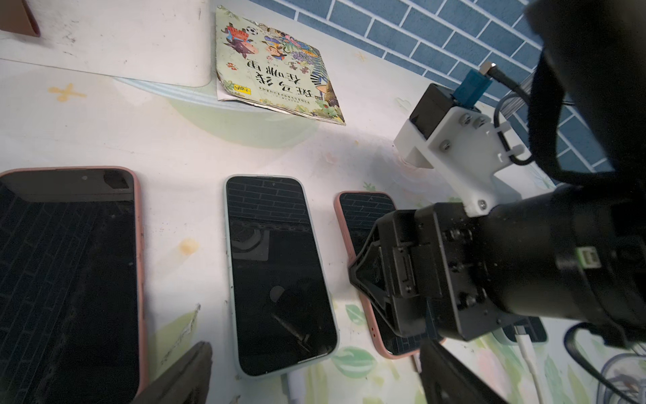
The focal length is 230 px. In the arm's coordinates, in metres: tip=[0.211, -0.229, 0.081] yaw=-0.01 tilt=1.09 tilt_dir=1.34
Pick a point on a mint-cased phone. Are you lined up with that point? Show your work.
Mint-cased phone: at (280, 273)
Where the gripper would land if it went straight down: (276, 354)
Offset right in the picture: about -0.002 m
Offset up in the picture: about 0.051 m
Picture right, in the arm's axes = (cos(yaw), sin(yaw)) = (cos(-0.01), sin(-0.01)) = (1.000, -0.010)
Picture up, in the arm's axes = (-sin(yaw), cos(yaw)) = (0.010, 1.000)
Move = offset right * picture right + offset up * picture up = -0.002 * (1.000, -0.010) + 0.051 * (0.010, 1.000) = (-0.001, 0.051) m
Goal = tip + move = (0.211, -0.229) + (-0.001, 0.051) = (0.210, -0.178) m
Distance to move = sqrt((-0.001)^2 + 0.051^2) = 0.051 m
Lined up (within 0.02 m)? 0.051 >= 0.02, so no
